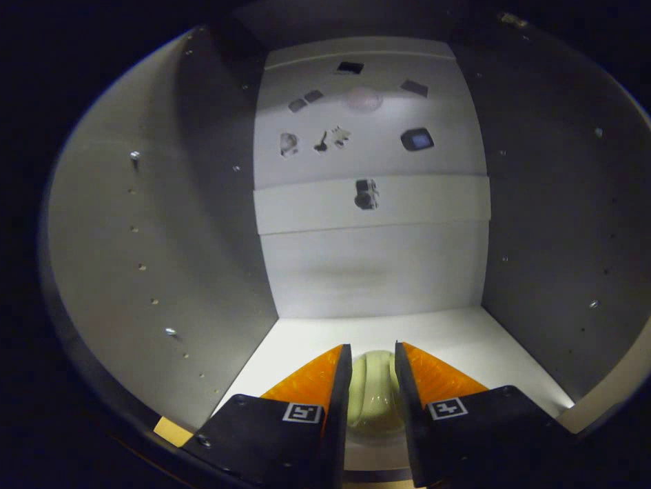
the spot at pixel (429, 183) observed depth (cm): 27.6
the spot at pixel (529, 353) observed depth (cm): 15.1
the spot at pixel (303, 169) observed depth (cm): 30.7
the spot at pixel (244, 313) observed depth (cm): 26.9
